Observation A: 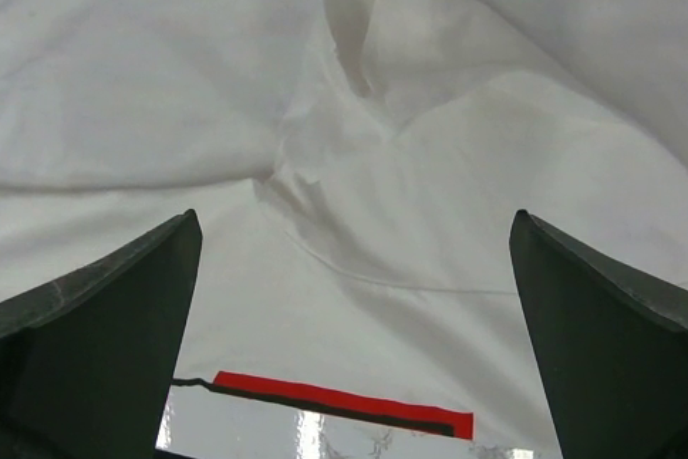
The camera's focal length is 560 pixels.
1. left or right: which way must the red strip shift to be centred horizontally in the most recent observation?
right
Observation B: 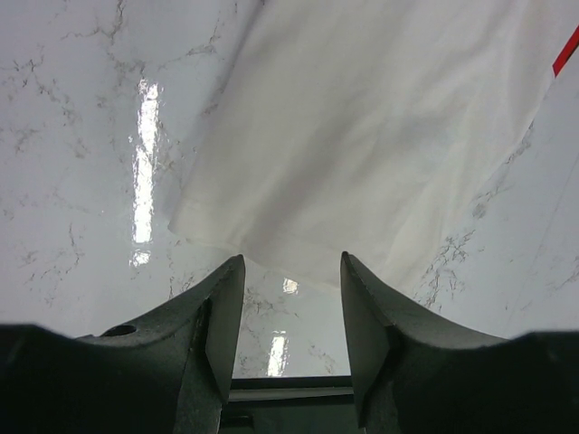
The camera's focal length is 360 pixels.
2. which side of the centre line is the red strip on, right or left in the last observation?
right
